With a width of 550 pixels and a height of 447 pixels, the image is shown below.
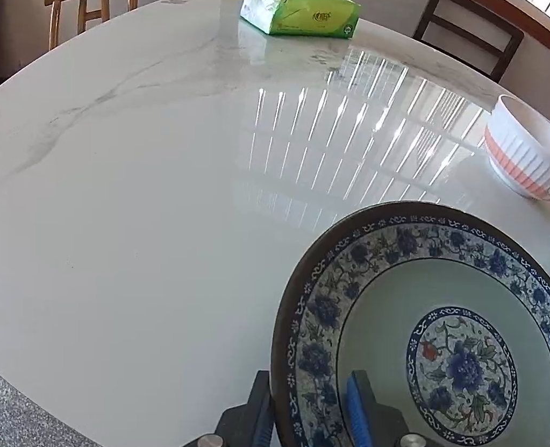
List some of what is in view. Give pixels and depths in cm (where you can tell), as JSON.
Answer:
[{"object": "round white marble tabletop", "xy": [145, 220], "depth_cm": 16.6}, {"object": "green tissue pack", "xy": [299, 5]}, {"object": "blue-and-green floral plate", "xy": [440, 365], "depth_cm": 12.8}]

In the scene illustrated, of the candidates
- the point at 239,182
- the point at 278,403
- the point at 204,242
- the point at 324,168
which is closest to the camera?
the point at 278,403

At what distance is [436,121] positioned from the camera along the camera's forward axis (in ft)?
0.982

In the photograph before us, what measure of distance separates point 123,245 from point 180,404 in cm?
8.3

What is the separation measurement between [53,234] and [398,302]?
184mm

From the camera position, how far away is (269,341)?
5.31 inches

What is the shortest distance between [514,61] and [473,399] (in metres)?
1.241

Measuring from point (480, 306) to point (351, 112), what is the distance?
0.618ft

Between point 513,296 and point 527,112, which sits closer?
point 513,296

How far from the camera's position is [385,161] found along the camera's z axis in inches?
9.07

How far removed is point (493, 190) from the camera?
0.244 meters

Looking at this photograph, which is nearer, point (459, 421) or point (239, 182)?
point (459, 421)

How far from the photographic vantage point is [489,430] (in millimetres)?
108

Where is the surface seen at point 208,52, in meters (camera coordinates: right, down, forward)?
(-0.073, -0.185, 0.315)

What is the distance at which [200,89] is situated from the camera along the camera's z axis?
10.19 inches

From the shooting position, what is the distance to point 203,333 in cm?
13.3

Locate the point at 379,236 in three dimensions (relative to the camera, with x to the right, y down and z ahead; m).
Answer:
(0.050, 0.005, 0.153)

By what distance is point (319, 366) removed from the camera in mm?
116
